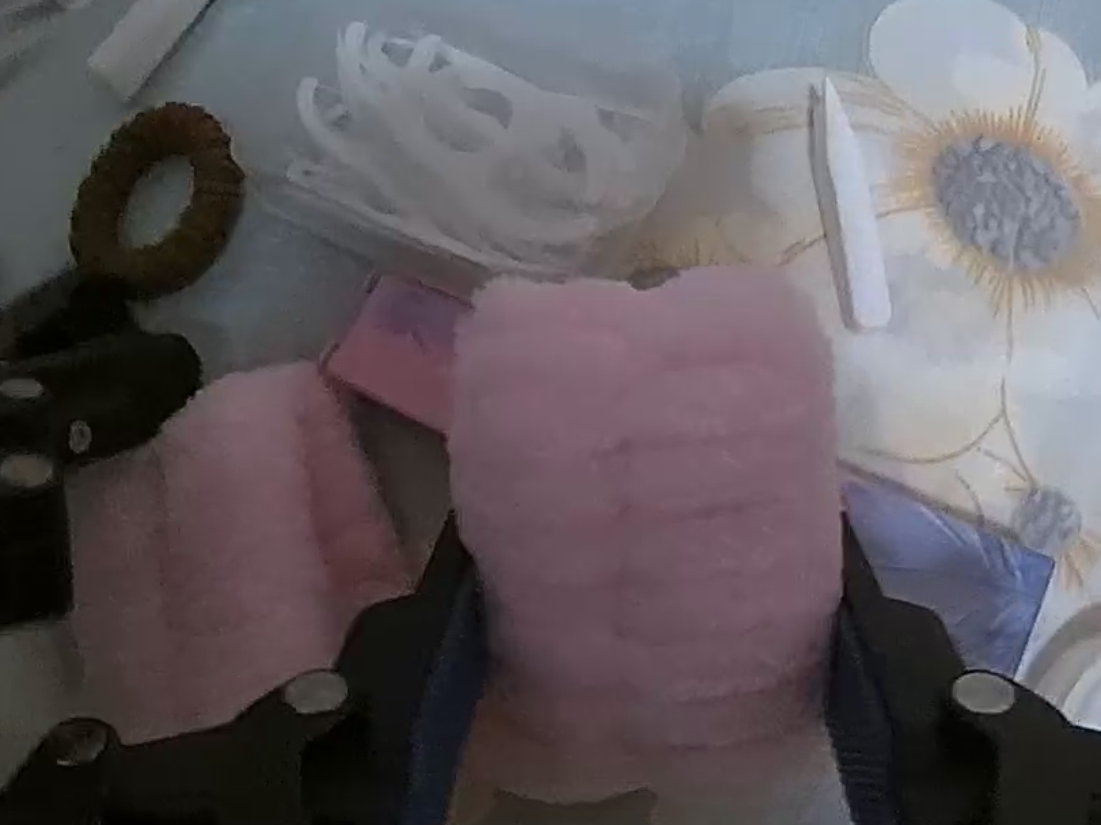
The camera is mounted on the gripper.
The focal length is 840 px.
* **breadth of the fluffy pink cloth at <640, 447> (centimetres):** 4
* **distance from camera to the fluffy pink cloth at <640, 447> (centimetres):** 9
